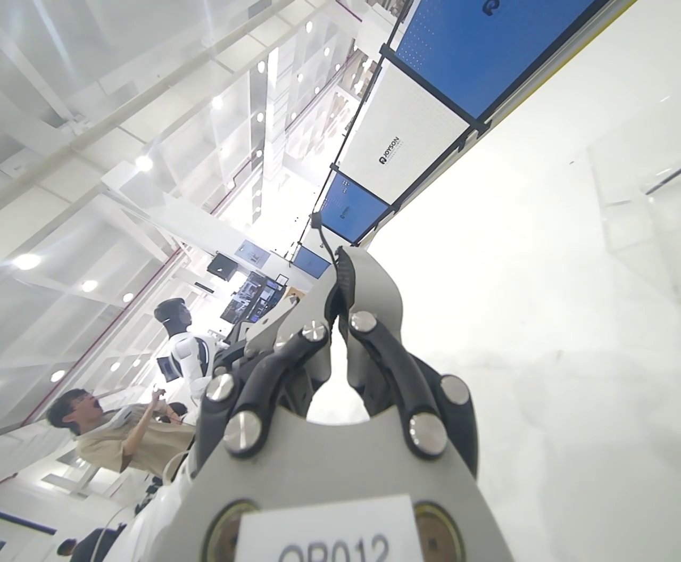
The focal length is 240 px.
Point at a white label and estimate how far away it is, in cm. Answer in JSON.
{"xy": [376, 529], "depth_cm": 4.3}
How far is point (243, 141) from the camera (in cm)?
470.7
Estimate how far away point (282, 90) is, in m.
4.662
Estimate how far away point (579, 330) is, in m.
0.137
